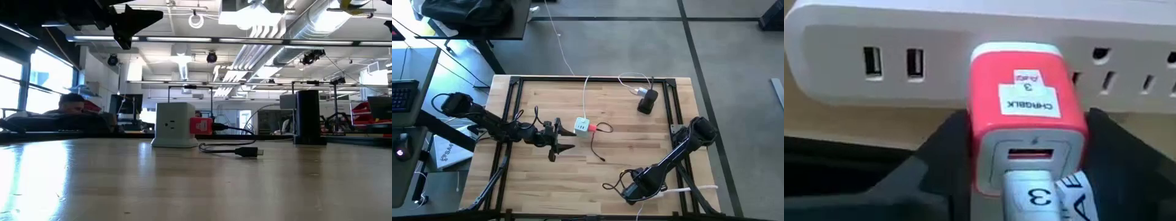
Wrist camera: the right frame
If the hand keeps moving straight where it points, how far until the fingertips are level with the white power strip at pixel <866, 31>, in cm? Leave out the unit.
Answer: 0.6
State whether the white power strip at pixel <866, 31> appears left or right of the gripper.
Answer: left
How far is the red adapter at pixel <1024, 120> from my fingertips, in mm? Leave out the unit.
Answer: 22
